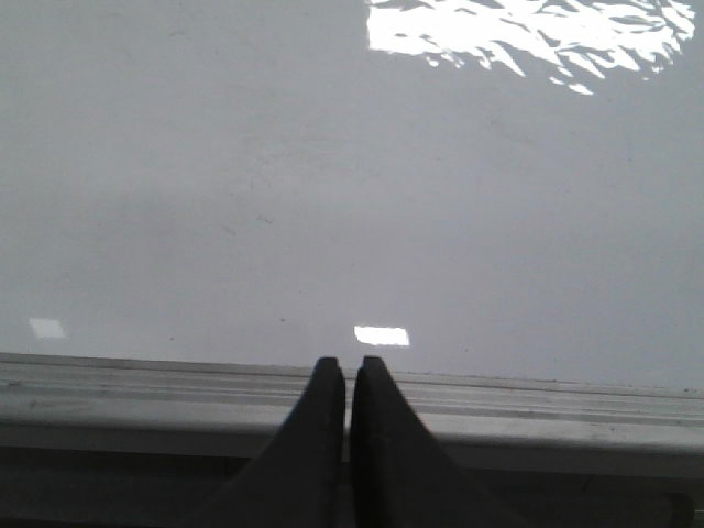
Operator: What's the depth of pixel [231, 128] in this frame? (in millimetres)
Robot: 190 mm
Operator: What's the distance to pixel [211, 289] from the camera position? (in millimetres)
Robot: 185 mm
Operator: Tell me the distance from the camera to pixel [177, 327]. (in millimetres)
Robot: 183 mm
